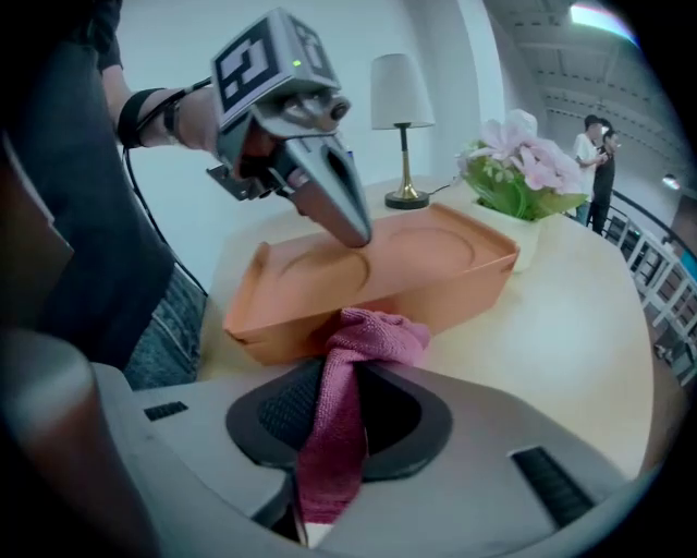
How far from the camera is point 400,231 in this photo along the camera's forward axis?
0.171m

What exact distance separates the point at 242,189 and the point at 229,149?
0.053 m

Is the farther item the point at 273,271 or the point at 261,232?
the point at 261,232

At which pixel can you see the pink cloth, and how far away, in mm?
[376,332], 100 mm

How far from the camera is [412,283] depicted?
109 mm

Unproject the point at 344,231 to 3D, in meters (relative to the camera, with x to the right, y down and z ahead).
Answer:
(0.000, -0.039, 0.137)

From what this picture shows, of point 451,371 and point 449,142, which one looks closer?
point 451,371

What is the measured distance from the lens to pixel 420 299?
0.112 m

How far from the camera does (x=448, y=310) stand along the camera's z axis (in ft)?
0.422

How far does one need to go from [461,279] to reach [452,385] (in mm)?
79

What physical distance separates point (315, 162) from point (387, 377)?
0.144 meters

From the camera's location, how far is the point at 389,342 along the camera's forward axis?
96 mm

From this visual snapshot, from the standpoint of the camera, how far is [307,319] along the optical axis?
0.104 m

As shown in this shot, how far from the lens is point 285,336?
0.110 meters

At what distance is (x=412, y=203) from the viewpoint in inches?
15.36

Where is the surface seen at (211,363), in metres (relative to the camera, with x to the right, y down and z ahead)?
(-0.174, 0.112, 0.164)

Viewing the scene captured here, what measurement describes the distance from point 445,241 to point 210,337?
32.6 centimetres

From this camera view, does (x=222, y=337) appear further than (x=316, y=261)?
Yes
